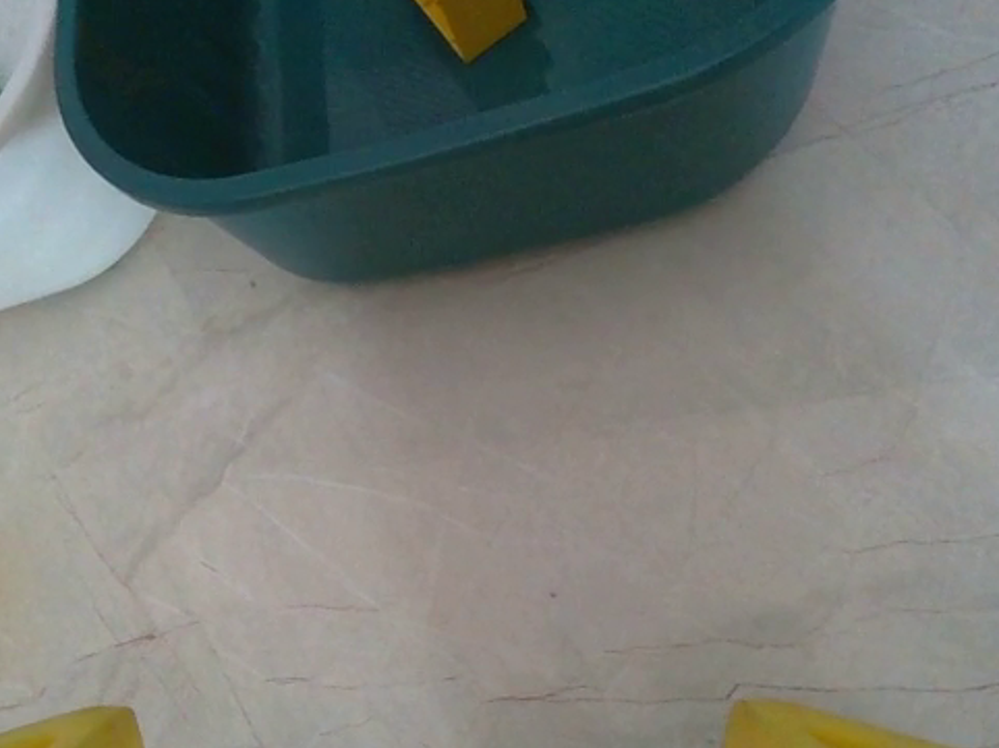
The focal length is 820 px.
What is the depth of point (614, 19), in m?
0.20
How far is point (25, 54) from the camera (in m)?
0.18
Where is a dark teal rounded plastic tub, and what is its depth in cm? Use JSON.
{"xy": [258, 85], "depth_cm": 23.1}
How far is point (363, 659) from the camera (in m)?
0.18
